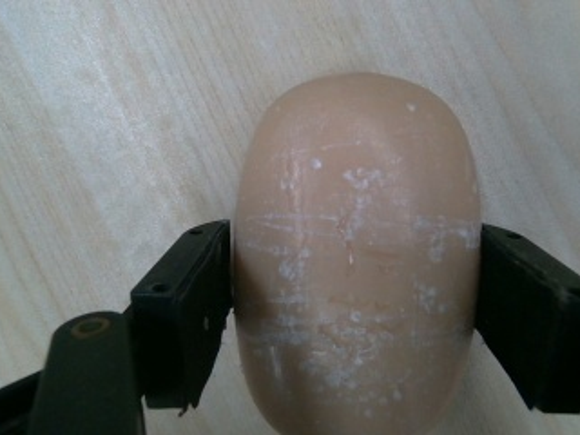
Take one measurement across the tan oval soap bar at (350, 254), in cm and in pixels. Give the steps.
True span: about 5.0 cm
Edges: (234, 254), (477, 254)
Span in pixels = 477 - 234 = 243 px
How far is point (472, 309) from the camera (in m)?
0.083
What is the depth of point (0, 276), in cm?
11.1
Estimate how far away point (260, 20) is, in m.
0.103
